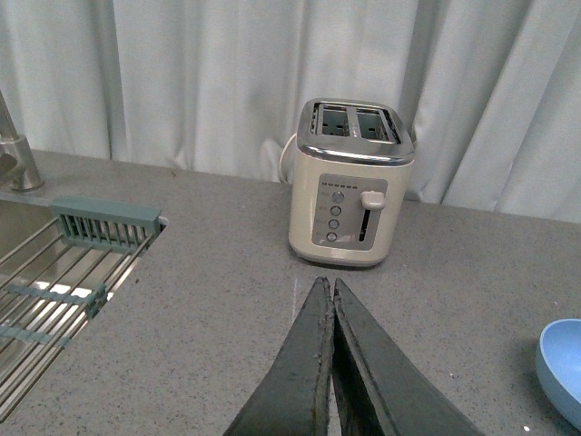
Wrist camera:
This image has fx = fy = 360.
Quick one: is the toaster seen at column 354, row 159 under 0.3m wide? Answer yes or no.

Yes.

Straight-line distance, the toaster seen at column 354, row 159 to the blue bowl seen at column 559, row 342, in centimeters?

I'd say 30.8cm.

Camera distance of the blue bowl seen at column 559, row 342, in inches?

Its depth is about 15.8in.

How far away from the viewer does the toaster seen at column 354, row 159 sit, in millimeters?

About 428mm from the camera.

